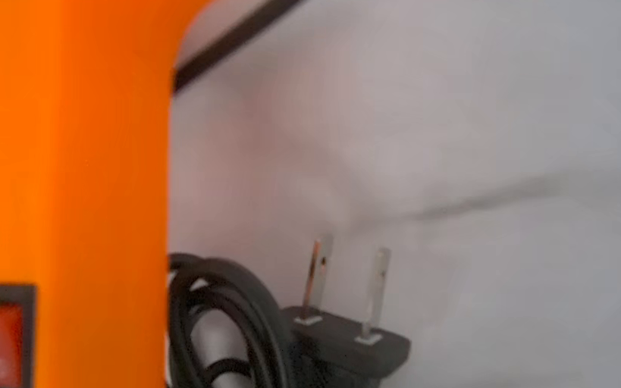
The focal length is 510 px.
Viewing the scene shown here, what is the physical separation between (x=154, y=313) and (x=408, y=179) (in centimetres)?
5.6

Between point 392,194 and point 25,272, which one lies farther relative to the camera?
point 392,194

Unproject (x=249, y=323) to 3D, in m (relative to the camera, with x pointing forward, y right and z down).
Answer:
(0.095, -0.012, 0.023)

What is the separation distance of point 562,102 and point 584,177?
0.046 feet

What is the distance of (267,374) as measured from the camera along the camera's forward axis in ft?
0.30

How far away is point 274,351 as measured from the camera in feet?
0.30

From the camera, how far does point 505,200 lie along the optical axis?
103 millimetres

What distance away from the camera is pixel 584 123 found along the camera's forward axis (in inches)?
4.02

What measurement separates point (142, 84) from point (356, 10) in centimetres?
4.9

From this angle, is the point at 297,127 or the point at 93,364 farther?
the point at 297,127

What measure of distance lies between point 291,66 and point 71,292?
0.209ft

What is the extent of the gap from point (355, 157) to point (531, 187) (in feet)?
0.11

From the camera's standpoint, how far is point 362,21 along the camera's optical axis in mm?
111

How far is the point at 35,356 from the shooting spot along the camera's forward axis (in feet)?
0.22

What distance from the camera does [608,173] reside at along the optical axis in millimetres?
100

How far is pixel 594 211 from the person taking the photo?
100 millimetres

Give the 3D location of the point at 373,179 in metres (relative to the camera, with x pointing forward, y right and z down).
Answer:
(0.108, 0.013, -0.002)

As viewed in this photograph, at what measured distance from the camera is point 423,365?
10.2 cm

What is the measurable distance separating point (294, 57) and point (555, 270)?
66 mm

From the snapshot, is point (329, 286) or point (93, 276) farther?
point (329, 286)

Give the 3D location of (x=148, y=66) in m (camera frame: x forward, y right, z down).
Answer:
(0.084, -0.026, -0.018)
